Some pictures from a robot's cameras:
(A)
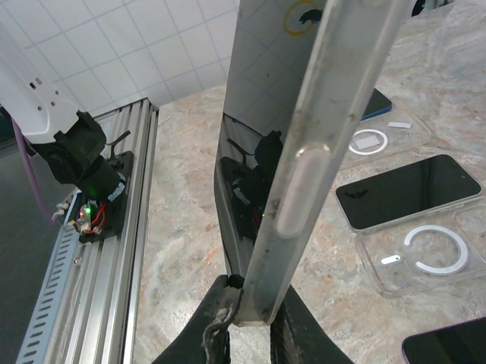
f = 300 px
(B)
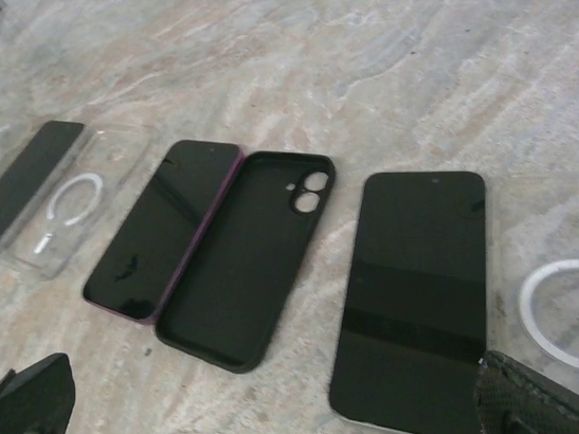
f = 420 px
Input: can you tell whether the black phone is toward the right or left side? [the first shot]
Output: right
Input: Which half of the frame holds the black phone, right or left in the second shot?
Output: left
